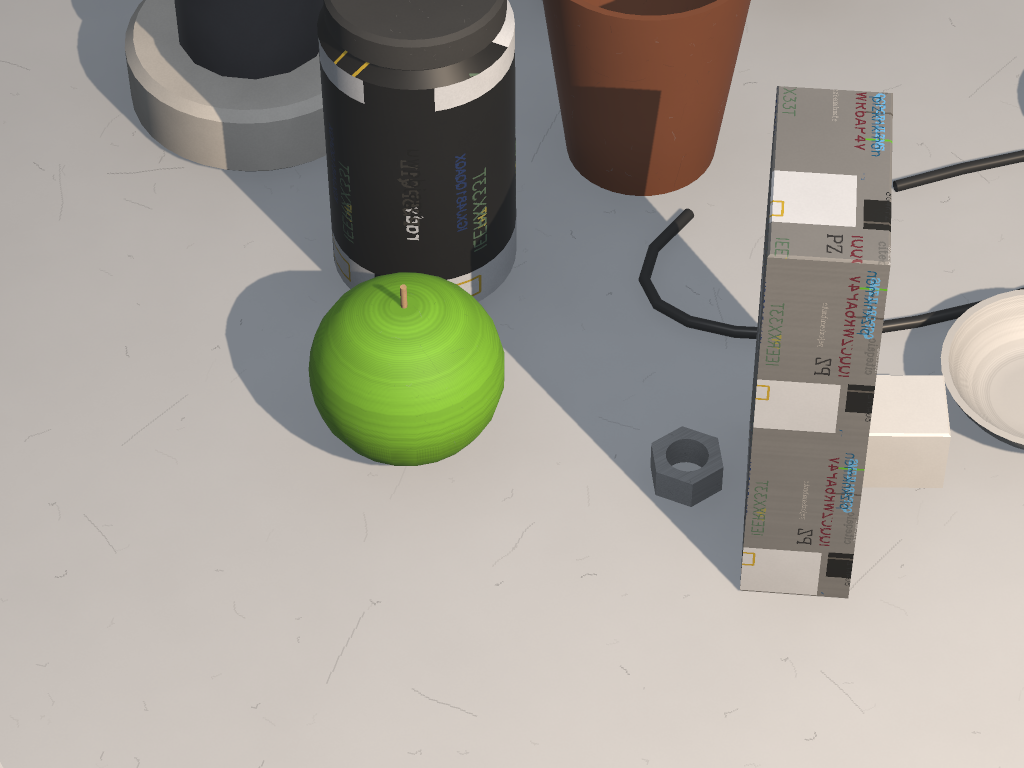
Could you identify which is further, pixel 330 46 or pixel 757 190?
pixel 757 190

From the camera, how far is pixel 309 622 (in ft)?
3.516

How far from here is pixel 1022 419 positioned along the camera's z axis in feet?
3.713

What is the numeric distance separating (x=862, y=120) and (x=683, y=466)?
0.605ft

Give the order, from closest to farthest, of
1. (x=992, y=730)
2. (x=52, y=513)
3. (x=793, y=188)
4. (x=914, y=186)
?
1. (x=793, y=188)
2. (x=992, y=730)
3. (x=52, y=513)
4. (x=914, y=186)

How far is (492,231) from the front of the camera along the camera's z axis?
1.152 metres

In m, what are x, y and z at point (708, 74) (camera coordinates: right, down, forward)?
(0.079, -0.125, 1.173)

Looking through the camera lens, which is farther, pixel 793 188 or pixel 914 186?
pixel 914 186

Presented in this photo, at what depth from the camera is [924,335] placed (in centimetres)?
116.8

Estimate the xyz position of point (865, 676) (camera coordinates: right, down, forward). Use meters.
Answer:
(0.128, 0.106, 1.053)

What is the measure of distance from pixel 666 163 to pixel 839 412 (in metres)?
0.234

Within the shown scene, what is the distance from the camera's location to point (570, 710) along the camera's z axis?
1044 mm

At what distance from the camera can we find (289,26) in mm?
1208

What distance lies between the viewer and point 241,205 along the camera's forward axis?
1221mm

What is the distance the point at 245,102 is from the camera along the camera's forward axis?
1.213m

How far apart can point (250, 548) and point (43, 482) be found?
88 millimetres

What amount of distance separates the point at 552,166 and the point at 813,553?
0.252 meters

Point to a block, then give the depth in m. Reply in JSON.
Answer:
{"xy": [908, 433], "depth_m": 1.091}
